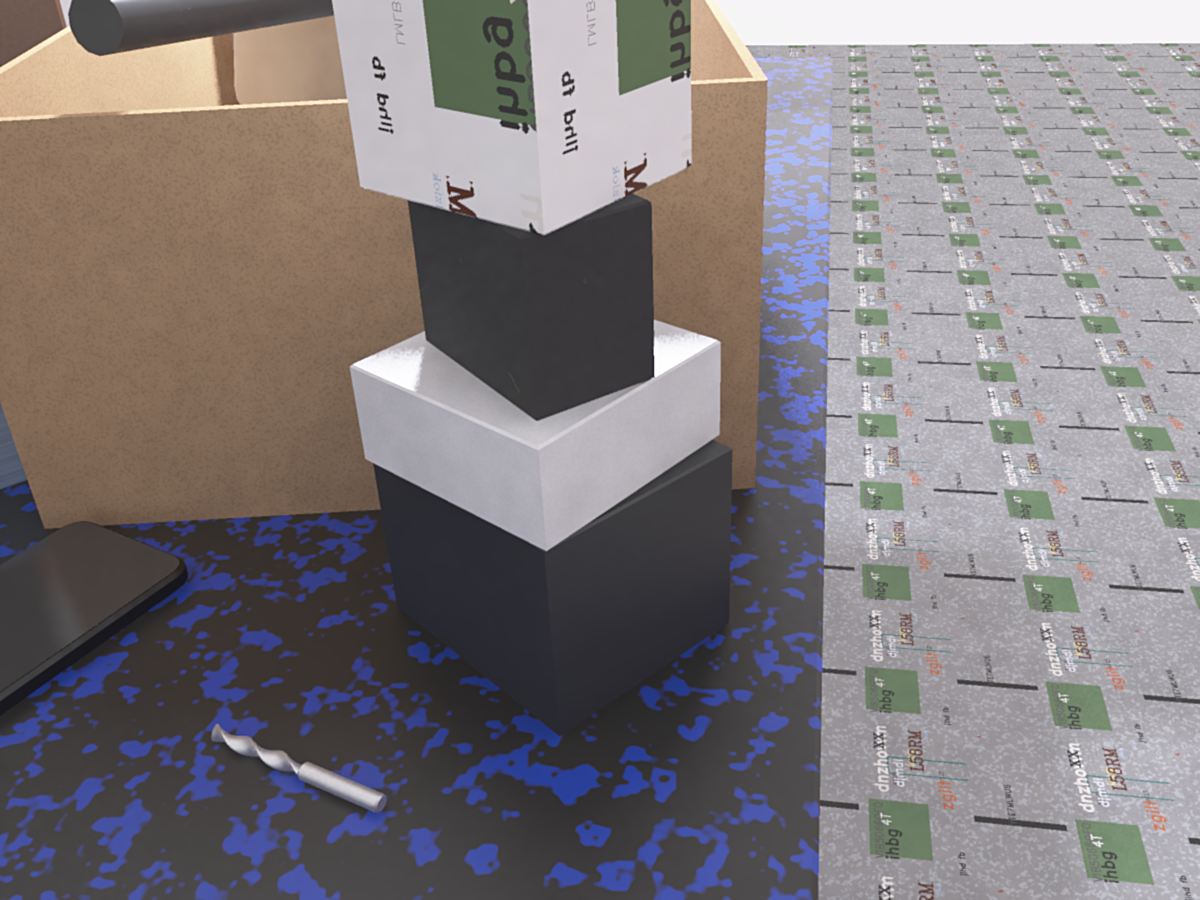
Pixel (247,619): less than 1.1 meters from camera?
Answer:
Yep.
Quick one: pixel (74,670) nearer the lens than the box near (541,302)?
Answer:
Nope.
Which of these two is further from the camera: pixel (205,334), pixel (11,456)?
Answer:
Pixel (11,456), I'd say.
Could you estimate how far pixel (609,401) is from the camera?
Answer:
0.340 meters, roughly.
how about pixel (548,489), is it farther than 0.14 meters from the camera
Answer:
Yep.
